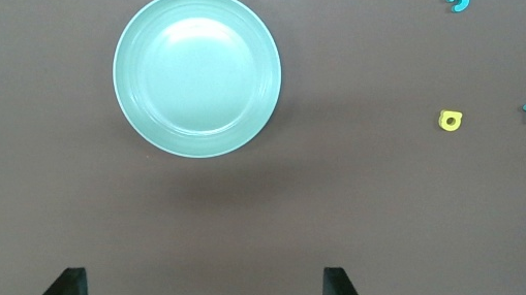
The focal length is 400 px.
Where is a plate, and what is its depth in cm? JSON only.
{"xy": [197, 66], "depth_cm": 48.8}
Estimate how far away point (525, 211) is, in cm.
53.1
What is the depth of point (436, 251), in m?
0.543
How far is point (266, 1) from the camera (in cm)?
47.7
